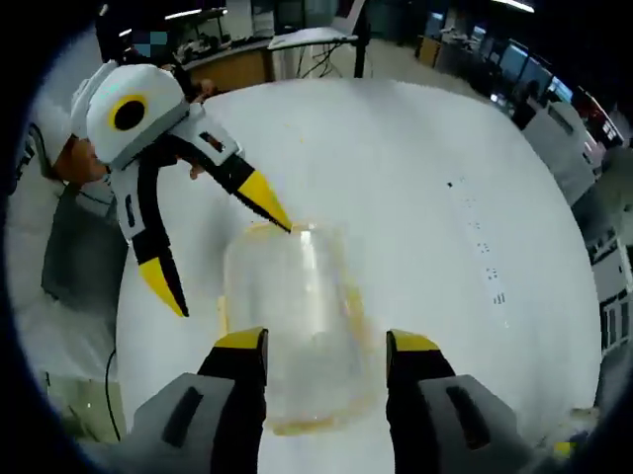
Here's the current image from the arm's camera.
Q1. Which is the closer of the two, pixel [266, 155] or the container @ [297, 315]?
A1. The container @ [297, 315] sits closer.

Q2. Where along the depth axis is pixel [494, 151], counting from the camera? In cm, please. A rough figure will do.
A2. 38 cm, roughly.

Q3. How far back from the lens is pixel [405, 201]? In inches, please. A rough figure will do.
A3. I'd say 11 in.

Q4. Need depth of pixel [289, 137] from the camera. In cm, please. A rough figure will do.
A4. It's 36 cm away.

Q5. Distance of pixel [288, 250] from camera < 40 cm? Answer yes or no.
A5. yes

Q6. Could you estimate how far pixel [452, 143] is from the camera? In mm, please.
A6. 372 mm.

